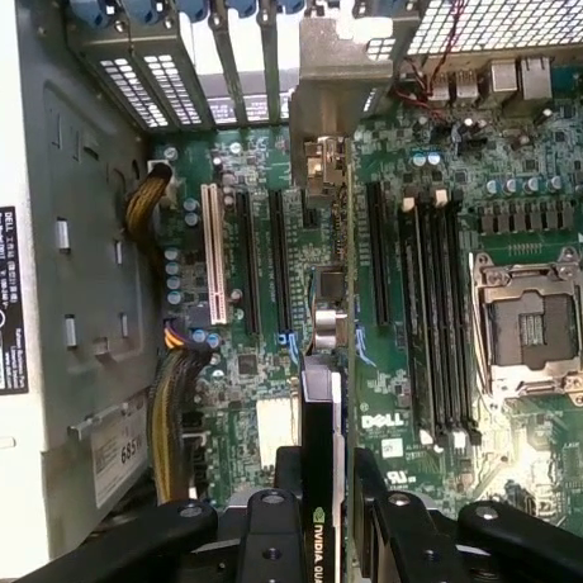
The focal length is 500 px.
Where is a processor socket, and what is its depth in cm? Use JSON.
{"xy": [532, 307], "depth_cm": 31.5}
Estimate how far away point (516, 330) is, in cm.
31.5
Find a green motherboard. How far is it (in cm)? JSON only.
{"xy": [549, 455], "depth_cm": 31.7}
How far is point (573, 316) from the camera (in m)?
0.316
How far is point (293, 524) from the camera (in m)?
0.101
